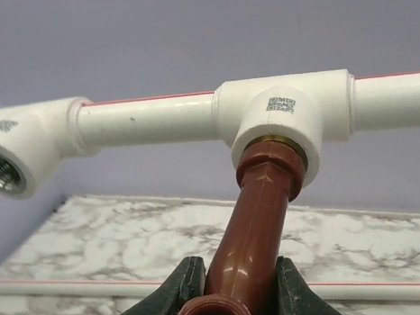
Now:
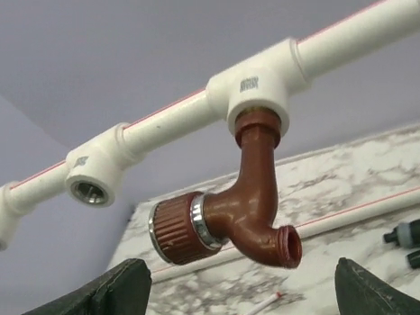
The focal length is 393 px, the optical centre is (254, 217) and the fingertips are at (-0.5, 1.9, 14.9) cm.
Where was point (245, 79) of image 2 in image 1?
[277, 97]
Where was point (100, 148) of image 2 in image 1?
[40, 118]
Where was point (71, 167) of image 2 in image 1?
out of view
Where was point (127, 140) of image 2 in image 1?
[82, 122]
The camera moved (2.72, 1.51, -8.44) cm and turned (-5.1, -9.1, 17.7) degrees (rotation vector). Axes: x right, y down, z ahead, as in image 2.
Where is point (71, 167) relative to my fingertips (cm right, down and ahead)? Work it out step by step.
In image 1: out of view, so can't triangulate
Depth ≈ 30.2 cm
Right of the camera = (x - centre x) × depth / focal length = (71 - 254) × 30.2 / 393 = -14.1 cm
Down from the camera = (y - centre y) × depth / focal length = (167 - 217) × 30.2 / 393 = -3.8 cm
Offset = (right, down, depth) - fingertips = (-14.1, -3.8, 30.2) - (-0.5, 1.9, 14.9) = (-13.6, -5.7, 15.3) cm
If I closed now, would that point be between the fingertips? no
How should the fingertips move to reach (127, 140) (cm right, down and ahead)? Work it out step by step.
In image 1: (82, 122)
Lens distortion: small
Without the rotation = (82, 122) rotated by (5.1, 9.1, -17.7) degrees = (124, 137)
Parallax in x = 124 - 127 = -3 px, too small to triangulate
Depth ≈ 29.1 cm
Right of the camera = (x - centre x) × depth / focal length = (127 - 254) × 29.1 / 393 = -9.4 cm
Down from the camera = (y - centre y) × depth / focal length = (140 - 217) × 29.1 / 393 = -5.7 cm
Offset = (right, down, depth) - fingertips = (-9.4, -5.7, 29.1) - (-0.5, 1.9, 14.9) = (-8.9, -7.6, 14.2) cm
If I closed now, would that point be between the fingertips? no
